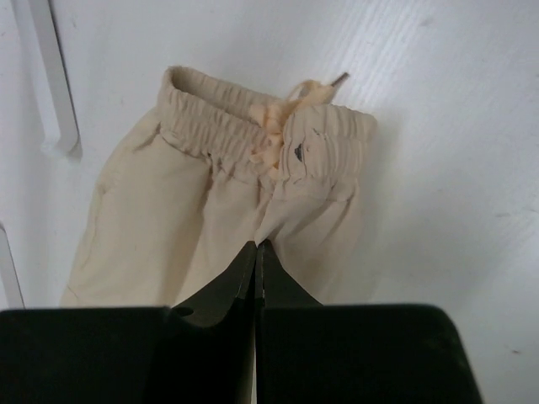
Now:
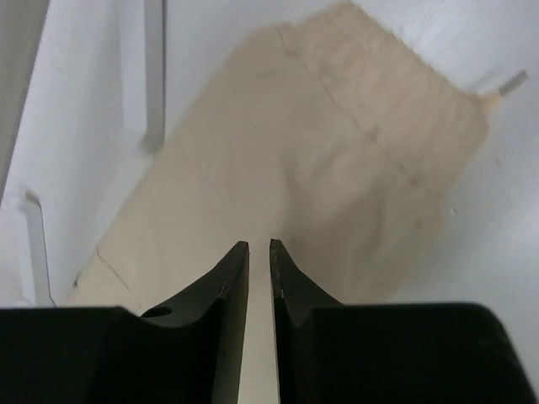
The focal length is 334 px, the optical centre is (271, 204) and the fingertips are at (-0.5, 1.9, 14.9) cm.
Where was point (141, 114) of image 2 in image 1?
[54, 122]
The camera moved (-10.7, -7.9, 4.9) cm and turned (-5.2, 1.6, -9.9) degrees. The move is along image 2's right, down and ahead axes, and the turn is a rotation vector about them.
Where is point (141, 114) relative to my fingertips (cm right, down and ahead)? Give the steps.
In image 1: (54, 122)
Lens distortion: small
Without the rotation = (54, 122) rotated by (5.2, -1.6, 9.9) degrees = (54, 48)
Disparity in x = 54 - 141 = -87 px
Pixels from centre = 54 - 271 = -217 px
Depth = (focal length * move right - pixels from centre * move ahead) / disparity = (334 * (-10.7) - (-217) * 4.9) / (-87) = (-3573.8 - (-1063.3)) / (-87) = -2510.5 / (-87) = 28.9 cm
Right of the camera = (x - centre x) * depth / focal length = (141 - 271) * 28.9 / 334 = -11.2 cm
Down from the camera = (y - centre y) * depth / focal length = (114 - 204) * 28.9 / 334 = -7.8 cm
Offset = (right, down, depth) - fingertips = (-11.2, -7.8, 28.9) - (-0.5, 1.9, 14.9) = (-10.7, -9.7, 14.0) cm
Between the fingers? no
